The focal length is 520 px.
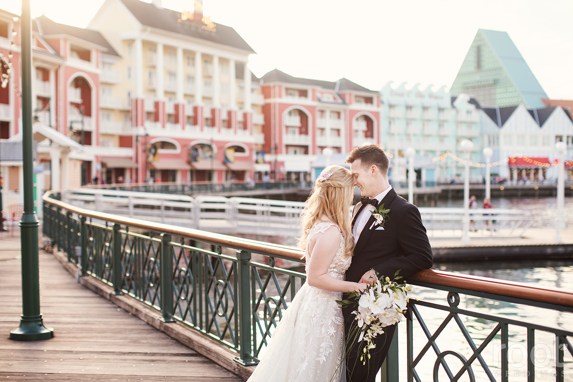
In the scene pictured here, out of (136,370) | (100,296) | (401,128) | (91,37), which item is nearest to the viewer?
(136,370)

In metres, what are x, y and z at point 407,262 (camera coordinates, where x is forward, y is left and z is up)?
(2.46, -0.58, -0.34)

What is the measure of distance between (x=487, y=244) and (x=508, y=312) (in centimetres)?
610

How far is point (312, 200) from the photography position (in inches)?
107

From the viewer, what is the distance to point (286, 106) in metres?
64.8

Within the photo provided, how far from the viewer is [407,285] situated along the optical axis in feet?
8.19

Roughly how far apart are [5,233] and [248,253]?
45.8 feet

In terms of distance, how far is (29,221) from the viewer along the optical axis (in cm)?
483

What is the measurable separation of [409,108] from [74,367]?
75117mm

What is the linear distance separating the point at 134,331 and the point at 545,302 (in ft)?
13.6

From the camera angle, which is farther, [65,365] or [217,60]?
[217,60]

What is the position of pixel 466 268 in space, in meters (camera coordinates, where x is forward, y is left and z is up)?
(15.66, -5.46, -2.34)

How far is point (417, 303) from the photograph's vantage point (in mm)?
2604

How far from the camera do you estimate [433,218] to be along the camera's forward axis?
17578 mm

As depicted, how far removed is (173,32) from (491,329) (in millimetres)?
48615

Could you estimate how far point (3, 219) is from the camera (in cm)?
1578

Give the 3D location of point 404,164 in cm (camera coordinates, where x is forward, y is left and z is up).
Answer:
(6519, -1490, 339)

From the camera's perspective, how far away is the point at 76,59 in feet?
143

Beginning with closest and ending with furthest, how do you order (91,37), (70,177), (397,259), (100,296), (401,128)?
(397,259), (100,296), (70,177), (91,37), (401,128)

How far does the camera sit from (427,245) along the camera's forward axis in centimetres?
250

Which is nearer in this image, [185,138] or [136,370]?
[136,370]

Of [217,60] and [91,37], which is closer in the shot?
[91,37]

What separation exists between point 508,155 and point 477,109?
8.44 meters
